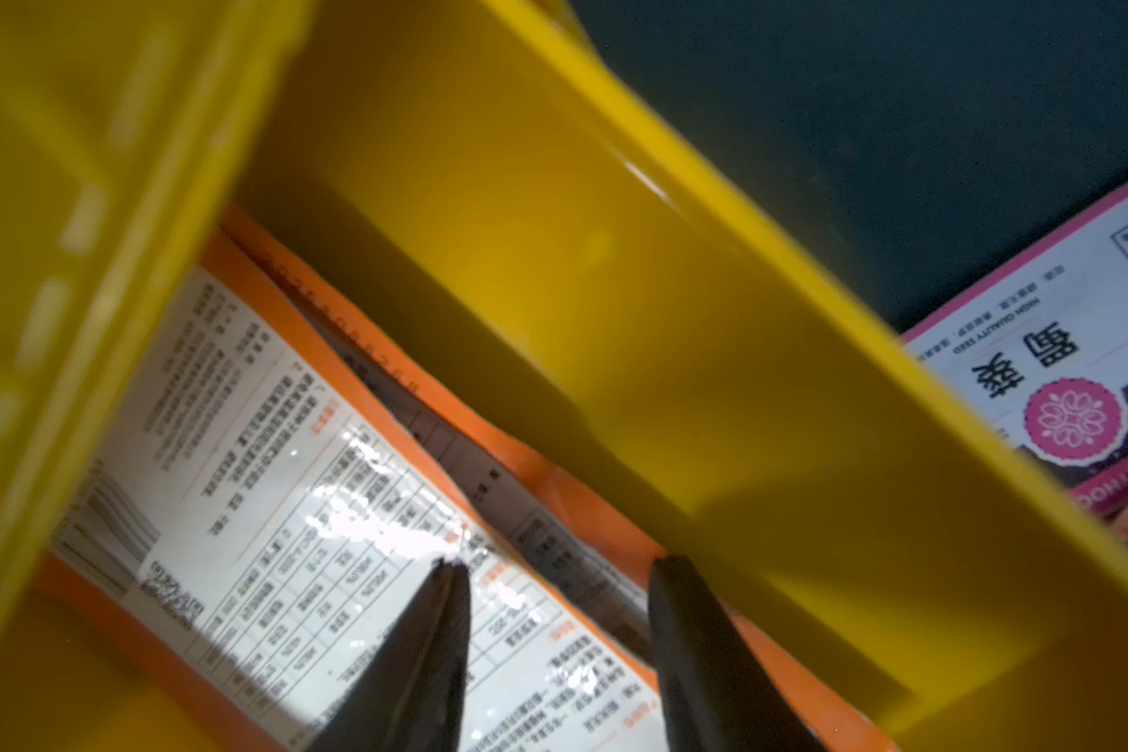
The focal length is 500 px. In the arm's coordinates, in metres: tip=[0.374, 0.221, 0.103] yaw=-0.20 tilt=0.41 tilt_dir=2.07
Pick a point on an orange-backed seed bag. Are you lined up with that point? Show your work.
Orange-backed seed bag: pixel (566, 530)
Where the gripper would land: (582, 582)
Offset right in the picture ≈ -0.004 m
Offset up in the picture ≈ 0.009 m
Picture right, in the arm's axes = (cos(yaw), sin(yaw)) = (cos(-0.20), sin(-0.20)) = (0.980, -0.199)
Picture up, in the arm's axes = (-sin(yaw), cos(yaw)) = (0.199, 0.980)
Move = offset right × picture right + offset up × picture up = -0.004 × (0.980, -0.199) + 0.009 × (0.199, 0.980) = (-0.002, 0.010) m
New position = tip + move = (0.374, 0.221) + (-0.002, 0.010) = (0.372, 0.231) m
Distance to move = √((-0.002)² + 0.010²) = 0.010 m
Lined up (within 0.02 m)? 0.010 < 0.02, so yes
